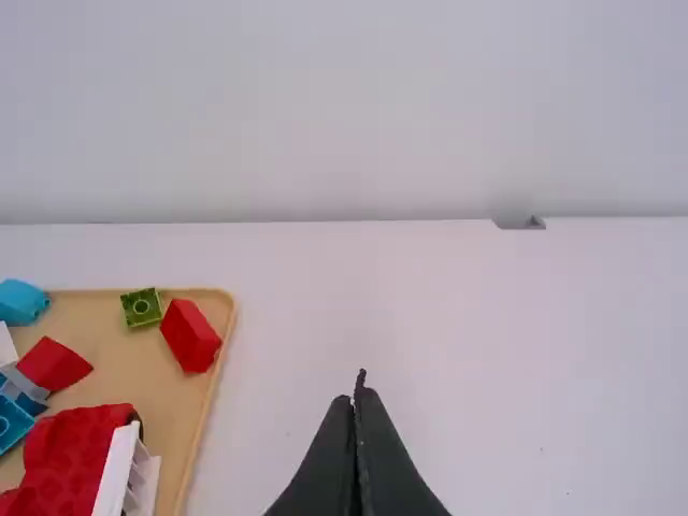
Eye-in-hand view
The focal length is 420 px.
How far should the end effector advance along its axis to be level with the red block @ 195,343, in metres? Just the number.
0.198

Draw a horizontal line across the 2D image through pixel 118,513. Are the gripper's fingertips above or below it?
above

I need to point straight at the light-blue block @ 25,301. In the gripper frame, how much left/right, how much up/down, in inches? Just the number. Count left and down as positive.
[+11.9, +5.0]

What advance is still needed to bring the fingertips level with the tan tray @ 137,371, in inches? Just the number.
7.7

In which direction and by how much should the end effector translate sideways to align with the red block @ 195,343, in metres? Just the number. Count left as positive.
+0.125

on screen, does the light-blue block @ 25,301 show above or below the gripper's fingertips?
above

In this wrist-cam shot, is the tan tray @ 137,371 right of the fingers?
no

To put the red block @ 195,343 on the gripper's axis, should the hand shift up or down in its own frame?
down

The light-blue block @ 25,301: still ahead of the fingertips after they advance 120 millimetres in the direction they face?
yes

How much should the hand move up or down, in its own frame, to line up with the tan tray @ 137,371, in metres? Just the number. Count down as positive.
+0.157

